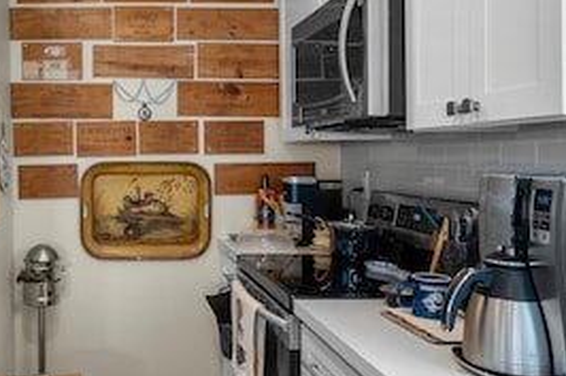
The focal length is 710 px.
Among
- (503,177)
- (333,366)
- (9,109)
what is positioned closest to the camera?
(503,177)

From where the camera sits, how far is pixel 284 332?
6.83ft

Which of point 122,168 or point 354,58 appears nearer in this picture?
point 354,58

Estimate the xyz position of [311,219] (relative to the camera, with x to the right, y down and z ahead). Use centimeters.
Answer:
(11, 14, 317)

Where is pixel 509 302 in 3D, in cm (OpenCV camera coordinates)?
(41, 22, 141)

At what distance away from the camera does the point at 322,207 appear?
3.45 metres

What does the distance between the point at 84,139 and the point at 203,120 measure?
61 cm

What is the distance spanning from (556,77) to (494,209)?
11.0 inches

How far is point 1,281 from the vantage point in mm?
3035

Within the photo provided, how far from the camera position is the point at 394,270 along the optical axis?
8.06ft

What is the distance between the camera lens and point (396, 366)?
1471 millimetres

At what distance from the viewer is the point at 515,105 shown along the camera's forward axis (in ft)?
5.11

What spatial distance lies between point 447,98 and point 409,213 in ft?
3.03

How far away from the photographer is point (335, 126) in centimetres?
286

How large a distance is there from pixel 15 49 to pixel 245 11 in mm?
1170

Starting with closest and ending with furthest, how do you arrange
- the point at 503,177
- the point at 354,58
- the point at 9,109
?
the point at 503,177 < the point at 354,58 < the point at 9,109

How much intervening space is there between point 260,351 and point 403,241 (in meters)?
0.78

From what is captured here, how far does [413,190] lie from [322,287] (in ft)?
2.76

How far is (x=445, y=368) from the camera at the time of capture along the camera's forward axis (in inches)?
58.3

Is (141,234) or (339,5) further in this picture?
(141,234)

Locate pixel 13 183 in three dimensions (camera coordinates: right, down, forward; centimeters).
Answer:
(-133, -2, 334)

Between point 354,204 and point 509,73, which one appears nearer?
point 509,73

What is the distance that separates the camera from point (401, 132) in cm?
286
